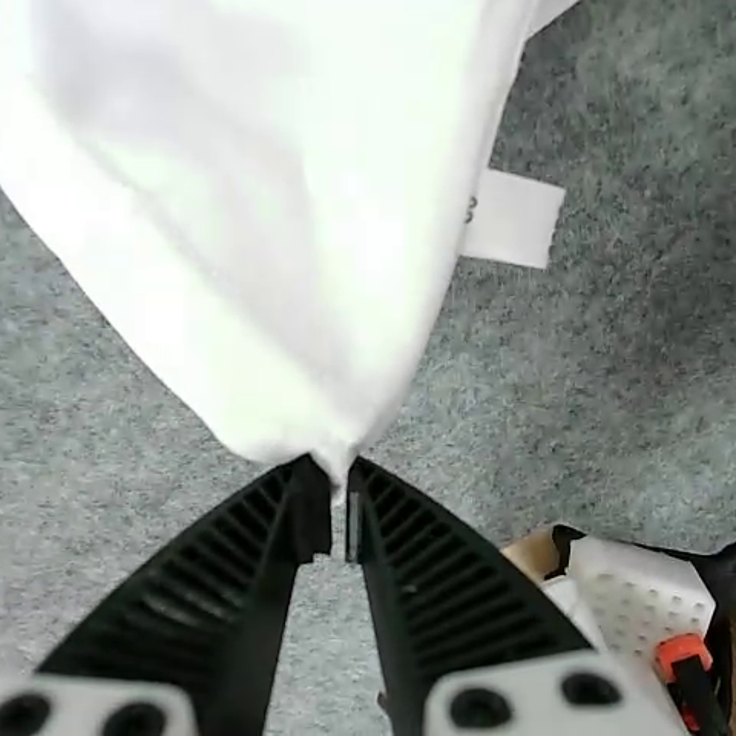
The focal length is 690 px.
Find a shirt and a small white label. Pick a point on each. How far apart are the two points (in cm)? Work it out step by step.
Shirt: at (244, 201), depth ≈ 15.3 cm
Small white label: at (511, 215), depth ≈ 17.4 cm
Offset across the image ≈ 6.3 cm
Depth offset = 17.4 − 15.3 = 2.1 cm
Total distance = √(offset across the image² + depth offset²) = √(6.3² + 2.1²) = 6.6 cm
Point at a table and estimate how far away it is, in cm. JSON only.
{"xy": [687, 339], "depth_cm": 20.4}
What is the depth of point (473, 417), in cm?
21.4
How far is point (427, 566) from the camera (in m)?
0.10
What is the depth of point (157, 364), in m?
0.17
